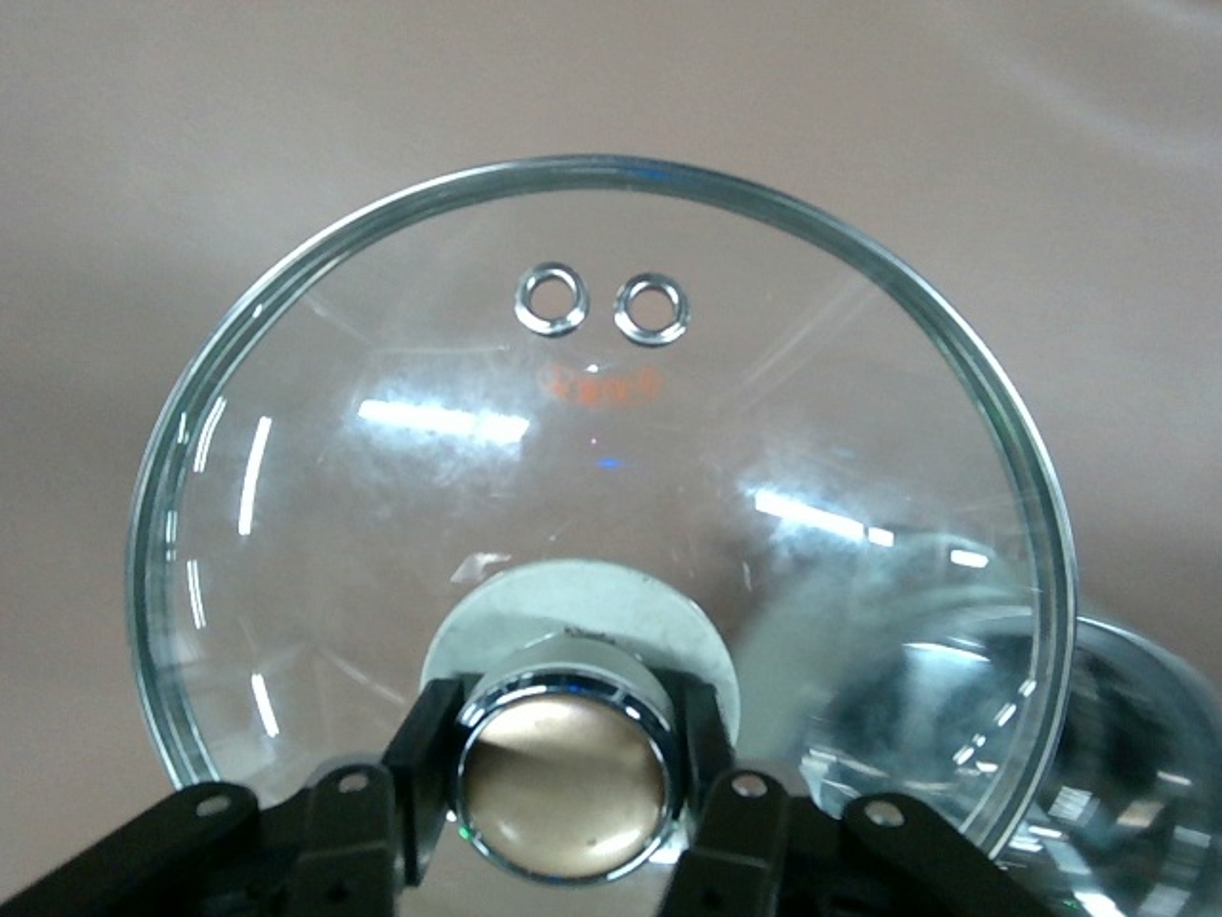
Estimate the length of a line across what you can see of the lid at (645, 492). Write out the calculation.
Real span ~ 22.3 cm
Endpoints: (145, 459), (1064, 520)
Span in the image = sqrt((1064 - 145)**2 + (520 - 459)**2) = 921 px
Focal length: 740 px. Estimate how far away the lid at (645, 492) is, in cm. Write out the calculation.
Depth = focal length * real span / span in the image = 740 * 22.3 / 921 = 17.9 cm
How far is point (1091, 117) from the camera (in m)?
0.42
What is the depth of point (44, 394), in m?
0.47
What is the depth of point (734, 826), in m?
0.10
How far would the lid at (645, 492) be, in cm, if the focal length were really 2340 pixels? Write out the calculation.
Depth = focal length * real span / span in the image = 2340 * 22.3 / 921 = 56.7 cm
